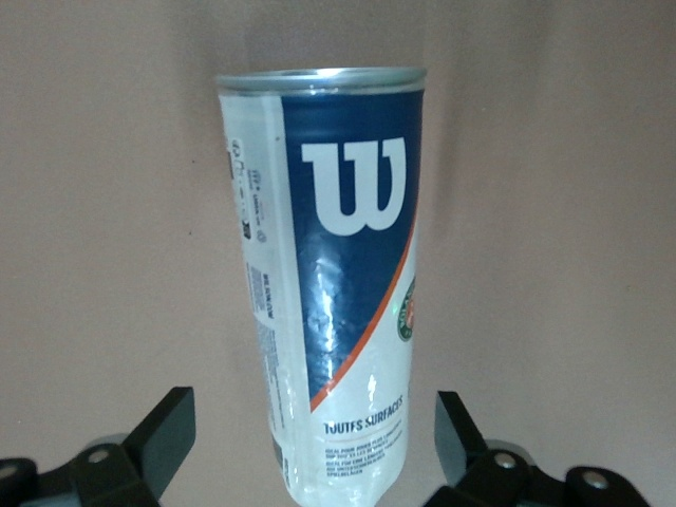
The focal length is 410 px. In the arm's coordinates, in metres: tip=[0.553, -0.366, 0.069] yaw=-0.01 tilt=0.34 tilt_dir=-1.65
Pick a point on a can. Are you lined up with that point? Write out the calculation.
Can: pixel (332, 285)
Going straight down, the gripper lands at: (316, 401)
Gap right in the picture ≈ 0.008 m
Gap up in the picture ≈ 0.056 m
Picture right, in the arm's axes = (cos(yaw), sin(yaw)) = (cos(-0.01), sin(-0.01)) = (1.000, -0.010)
Picture up, in the arm's axes = (-sin(yaw), cos(yaw)) = (0.010, 1.000)
Move = gap right · picture right + gap up · picture up = 0.008 · (1.000, -0.010) + 0.056 · (0.010, 1.000) = (0.009, 0.056) m
Target = tip + move = (0.553, -0.366) + (0.009, 0.056) = (0.562, -0.310) m
Distance to move = √(0.009² + 0.056²) = 0.057 m
Lined up (within 0.02 m)? 0.057 ≥ 0.02, so no
